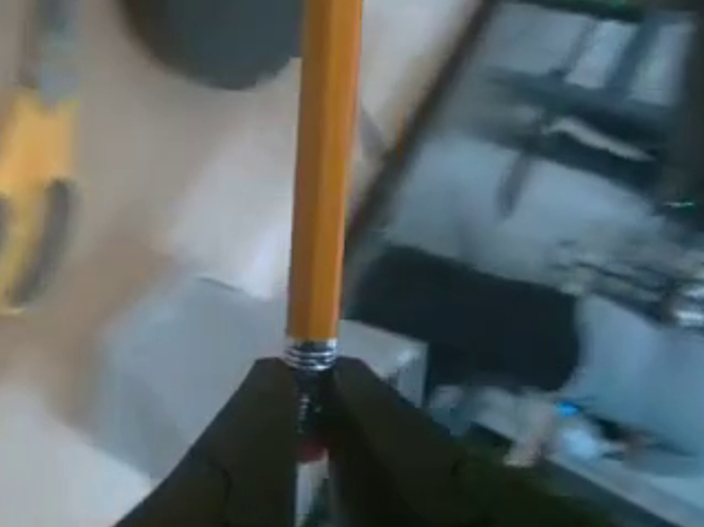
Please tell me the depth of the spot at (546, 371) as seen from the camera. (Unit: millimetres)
About 2689 millimetres from the camera.
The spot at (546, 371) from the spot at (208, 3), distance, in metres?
My estimate is 2.538 metres.
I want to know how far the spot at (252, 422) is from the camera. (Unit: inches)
About 3.0 inches from the camera.
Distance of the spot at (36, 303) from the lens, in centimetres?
31.9 centimetres or so.
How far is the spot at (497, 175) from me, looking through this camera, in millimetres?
Depth: 4008 millimetres.
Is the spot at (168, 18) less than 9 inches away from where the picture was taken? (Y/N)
N
